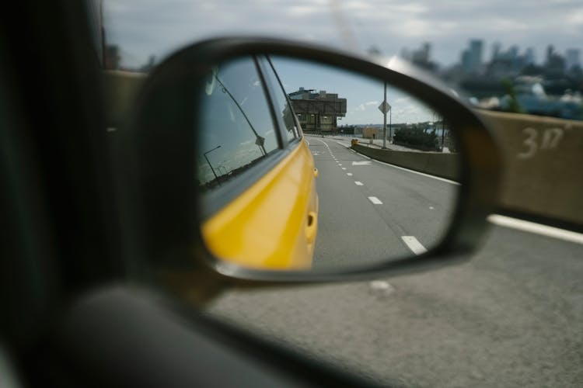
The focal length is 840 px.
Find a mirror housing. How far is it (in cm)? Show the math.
Position in the image: (176, 147)
Opposite edges: (123, 165), (499, 162)
Size in pixels = sqrt((499 - 123)^2 + (165 - 162)^2) = 376 px
Actual size ≈ 23.0 cm
Distance = focal length * actual size / size in pixels = 840 * 23.0 / 376 = 51.4 cm
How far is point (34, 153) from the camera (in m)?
0.51
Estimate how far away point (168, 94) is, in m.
0.51
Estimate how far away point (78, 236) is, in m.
0.52
